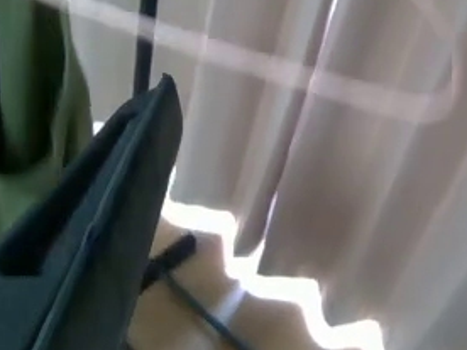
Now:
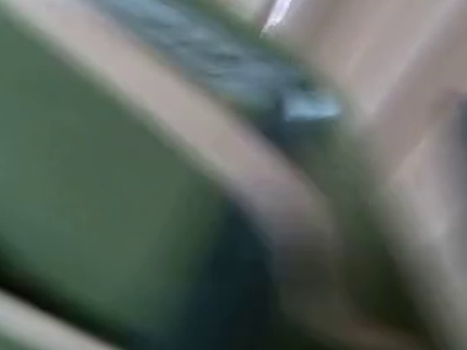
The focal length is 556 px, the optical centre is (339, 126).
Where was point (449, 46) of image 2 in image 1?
out of view
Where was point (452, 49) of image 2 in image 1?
out of view
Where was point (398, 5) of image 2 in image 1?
[428, 14]
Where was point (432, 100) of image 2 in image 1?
out of view
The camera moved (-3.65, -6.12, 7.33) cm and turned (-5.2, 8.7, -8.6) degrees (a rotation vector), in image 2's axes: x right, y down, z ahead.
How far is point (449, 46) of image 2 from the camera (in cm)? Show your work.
Same point in image 1: out of view, so can't triangulate
Depth by eye: about 65.3 cm
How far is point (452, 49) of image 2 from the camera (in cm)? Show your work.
Same point in image 1: out of view, so can't triangulate
Depth by eye: about 65.2 cm
